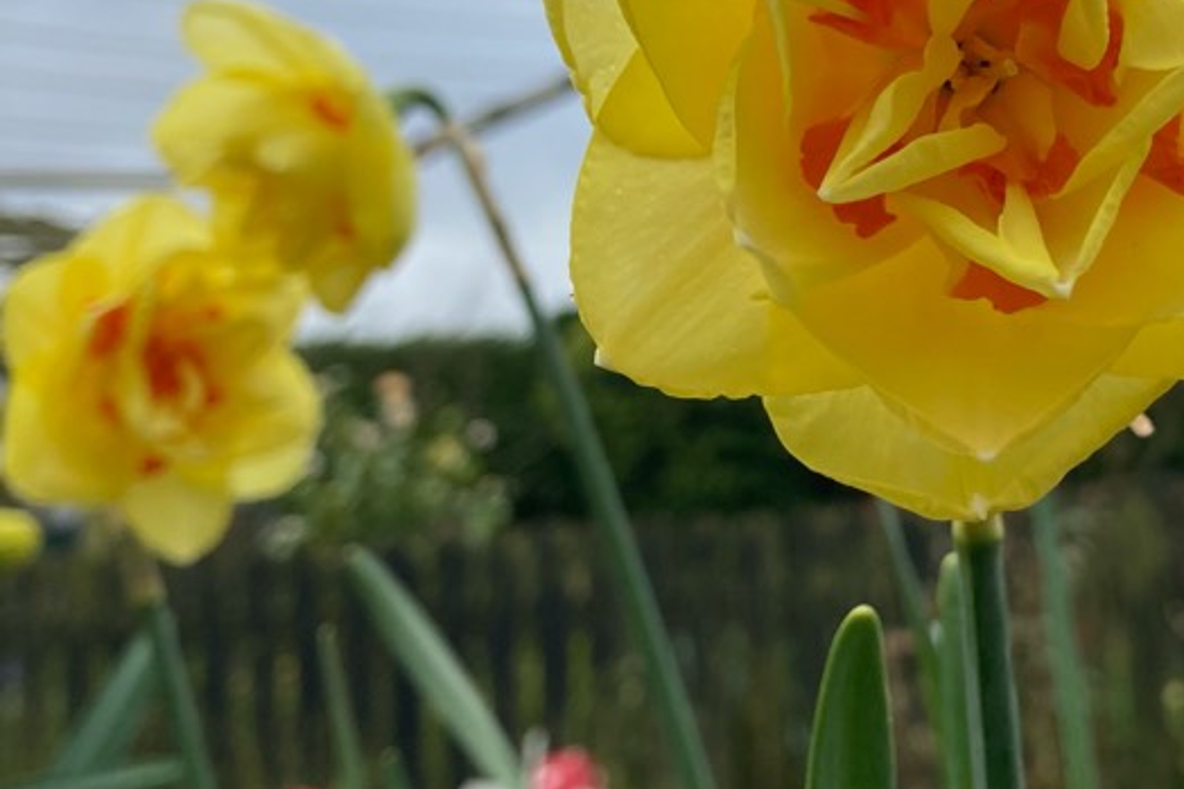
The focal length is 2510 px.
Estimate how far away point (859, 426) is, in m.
0.268
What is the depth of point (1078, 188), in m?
0.258
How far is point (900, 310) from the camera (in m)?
0.263
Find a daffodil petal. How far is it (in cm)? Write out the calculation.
Position in the image: (938, 466)
Endpoints: (794, 453), (1164, 389)
Apparent span = sqrt((1164 - 794)^2 + (453 - 389)^2) = 375 px
Real span ≈ 3.9 cm
Depth = focal length * real span / apparent span = 2510 * 3.9 / 375 = 26.1 cm
